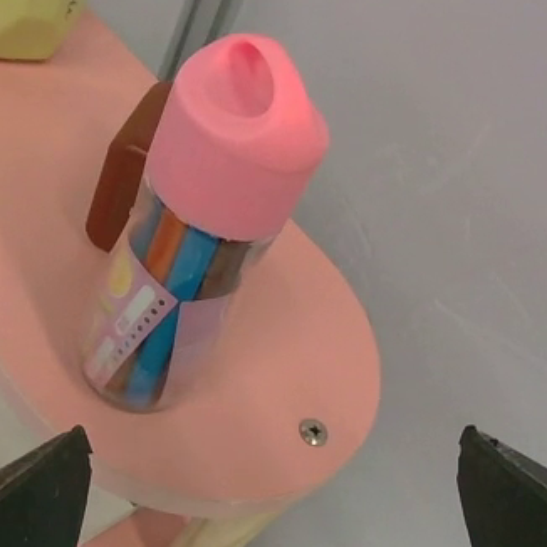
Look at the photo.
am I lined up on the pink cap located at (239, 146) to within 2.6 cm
No

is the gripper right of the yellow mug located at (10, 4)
Yes

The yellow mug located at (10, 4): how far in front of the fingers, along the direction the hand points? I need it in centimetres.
Roughly 23.0 cm

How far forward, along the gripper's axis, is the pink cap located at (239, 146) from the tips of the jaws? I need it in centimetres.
Roughly 5.4 cm

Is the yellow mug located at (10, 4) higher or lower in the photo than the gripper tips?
Higher

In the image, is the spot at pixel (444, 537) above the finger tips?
No

